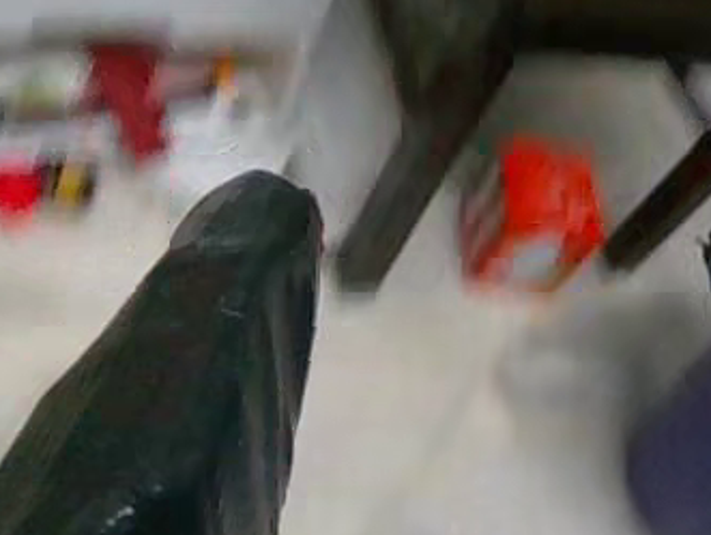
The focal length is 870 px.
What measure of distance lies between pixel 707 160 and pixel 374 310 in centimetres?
37.5

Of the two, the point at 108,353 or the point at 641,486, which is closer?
the point at 108,353

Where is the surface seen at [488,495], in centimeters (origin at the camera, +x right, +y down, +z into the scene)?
(12.9, 21.8, 86.0)

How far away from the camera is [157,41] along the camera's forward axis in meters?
0.870

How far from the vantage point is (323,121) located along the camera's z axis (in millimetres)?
920

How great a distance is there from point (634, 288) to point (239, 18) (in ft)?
1.837

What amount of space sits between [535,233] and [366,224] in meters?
0.178

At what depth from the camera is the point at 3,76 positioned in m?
0.853

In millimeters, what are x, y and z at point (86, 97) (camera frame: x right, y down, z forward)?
(-261, -166, 876)

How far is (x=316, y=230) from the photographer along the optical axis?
0.322 feet

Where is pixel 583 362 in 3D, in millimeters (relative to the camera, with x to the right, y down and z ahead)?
(249, 104, 957)

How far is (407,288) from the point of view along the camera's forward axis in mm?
935

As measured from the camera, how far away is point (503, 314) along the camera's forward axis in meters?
0.954

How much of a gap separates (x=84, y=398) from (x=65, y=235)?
2.707 feet

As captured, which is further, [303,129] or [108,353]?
[303,129]

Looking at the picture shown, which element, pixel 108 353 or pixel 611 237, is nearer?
pixel 108 353

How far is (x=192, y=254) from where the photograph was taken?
8.1 cm

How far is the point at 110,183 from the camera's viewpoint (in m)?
0.891

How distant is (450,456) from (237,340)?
0.823 m

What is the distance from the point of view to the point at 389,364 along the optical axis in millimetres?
890

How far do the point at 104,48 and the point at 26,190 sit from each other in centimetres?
15.3
